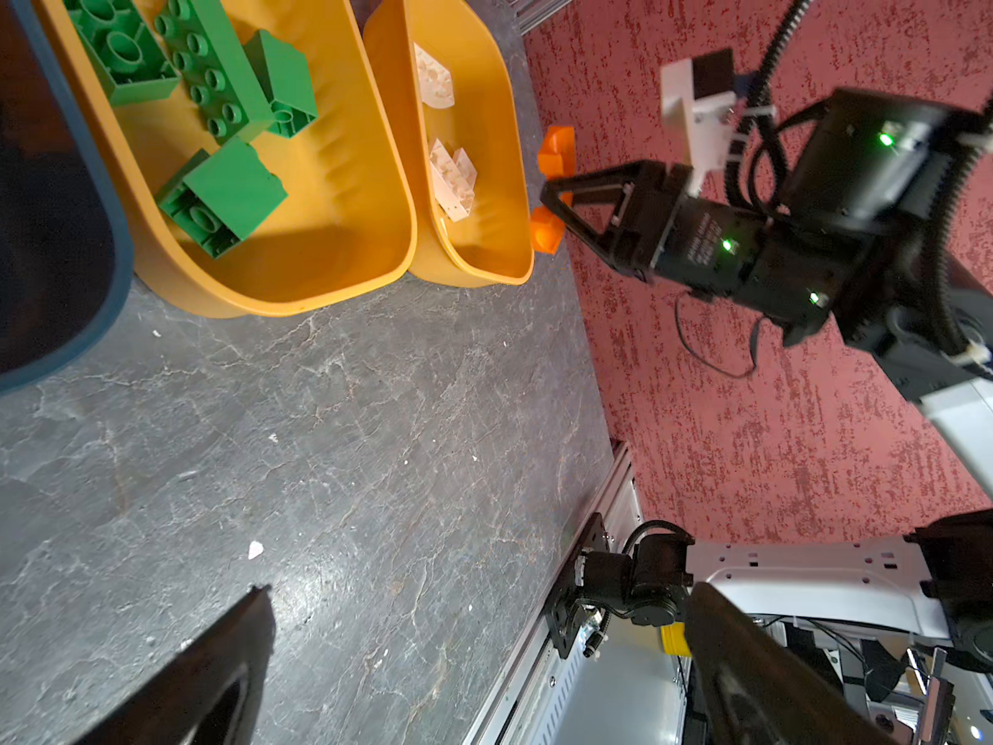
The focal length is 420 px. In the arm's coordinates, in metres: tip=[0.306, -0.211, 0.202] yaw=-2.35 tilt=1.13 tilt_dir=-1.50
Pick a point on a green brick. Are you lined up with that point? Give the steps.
Green brick: pixel (221, 195)
Where the gripper would land if it went straight down: (160, 551)
Offset right in the image ≈ -0.023 m, ignoring height (the point only appears right of the landing spot because of the viewpoint)
Offset up in the image ≈ 0.147 m
Image right, in the arm's axes = (cos(yaw), sin(yaw)) = (cos(-2.35), sin(-2.35)) = (-0.703, -0.711)
Image up, in the arm's axes = (-sin(yaw), cos(yaw)) = (0.711, -0.703)
Move = offset right × image right + offset up × image up = -0.023 × (-0.703, -0.711) + 0.147 × (0.711, -0.703) = (0.121, -0.087) m
New position = tip + move = (0.306, -0.211) + (0.121, -0.087) = (0.427, -0.298) m
Distance to move = √(0.121² + (-0.087)²) = 0.149 m
Lined up (within 0.02 m)? 0.149 ≥ 0.02, so no
